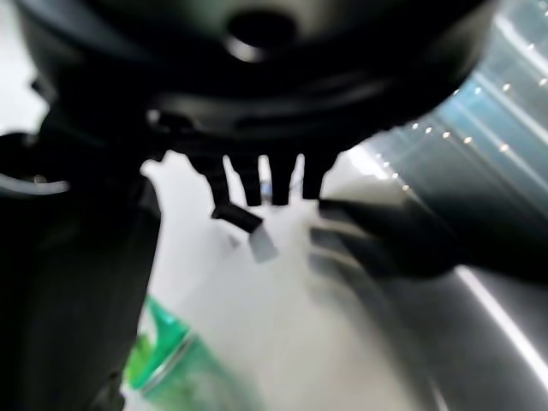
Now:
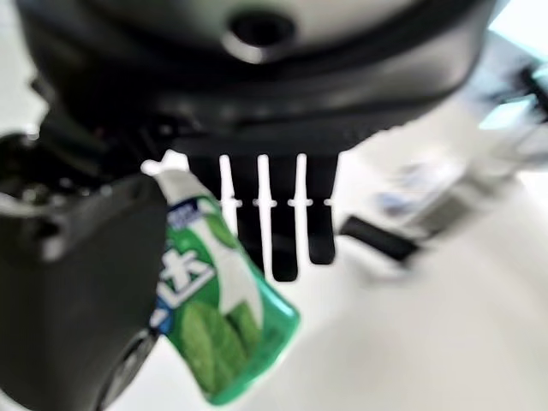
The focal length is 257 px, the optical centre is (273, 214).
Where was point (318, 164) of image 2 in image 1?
on the gripper
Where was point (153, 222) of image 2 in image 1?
on the gripper
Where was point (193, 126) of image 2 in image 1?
on the gripper
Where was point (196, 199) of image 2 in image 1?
moved
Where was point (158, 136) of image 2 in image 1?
on the gripper
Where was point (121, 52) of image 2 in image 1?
on the gripper
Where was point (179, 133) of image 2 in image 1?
on the gripper
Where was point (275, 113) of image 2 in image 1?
on the gripper
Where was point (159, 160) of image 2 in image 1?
on the gripper
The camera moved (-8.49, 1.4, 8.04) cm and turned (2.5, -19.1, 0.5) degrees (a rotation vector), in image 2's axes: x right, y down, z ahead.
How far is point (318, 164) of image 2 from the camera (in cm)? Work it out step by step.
In image 1: it moves with the camera, so can't triangulate
Estimated depth ≈ 10.6 cm
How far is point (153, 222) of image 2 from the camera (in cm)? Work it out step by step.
In image 1: it moves with the camera, so can't triangulate
Estimated depth ≈ 7.1 cm
